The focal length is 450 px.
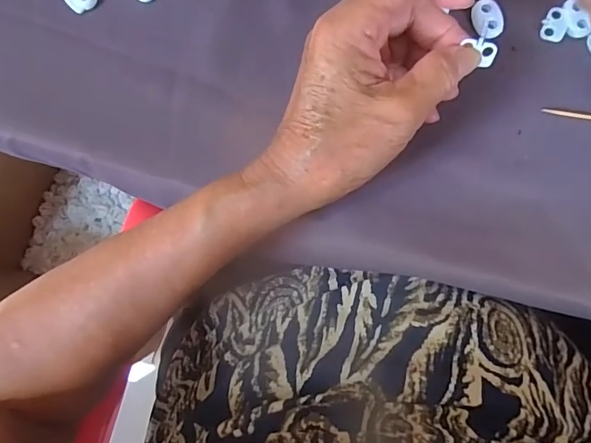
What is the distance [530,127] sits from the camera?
25.4 cm

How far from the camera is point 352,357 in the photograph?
24.2cm

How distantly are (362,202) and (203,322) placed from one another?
0.444ft

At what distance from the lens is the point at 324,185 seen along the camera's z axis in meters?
0.211

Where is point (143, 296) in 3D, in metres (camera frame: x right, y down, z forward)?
(-0.079, 0.039, 0.231)

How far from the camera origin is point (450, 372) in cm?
23.5

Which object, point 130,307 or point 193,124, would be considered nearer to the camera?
point 130,307

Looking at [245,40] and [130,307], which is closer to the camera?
[130,307]

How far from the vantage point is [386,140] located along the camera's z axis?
0.671 ft

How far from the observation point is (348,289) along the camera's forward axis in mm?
269

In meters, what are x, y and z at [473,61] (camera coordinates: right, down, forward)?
(0.089, -0.080, 0.227)

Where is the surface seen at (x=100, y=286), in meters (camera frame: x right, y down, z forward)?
(-0.102, 0.034, 0.233)

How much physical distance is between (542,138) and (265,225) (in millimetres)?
161

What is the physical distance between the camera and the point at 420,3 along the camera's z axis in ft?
0.723

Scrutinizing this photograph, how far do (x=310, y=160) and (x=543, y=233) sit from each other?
13.8 cm

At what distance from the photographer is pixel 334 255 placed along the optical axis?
0.872 ft

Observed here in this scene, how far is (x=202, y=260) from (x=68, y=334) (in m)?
0.080

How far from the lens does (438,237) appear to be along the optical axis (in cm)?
26.2

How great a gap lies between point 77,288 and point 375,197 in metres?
0.170

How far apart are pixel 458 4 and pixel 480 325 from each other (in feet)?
0.547

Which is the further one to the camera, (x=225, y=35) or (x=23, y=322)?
(x=225, y=35)
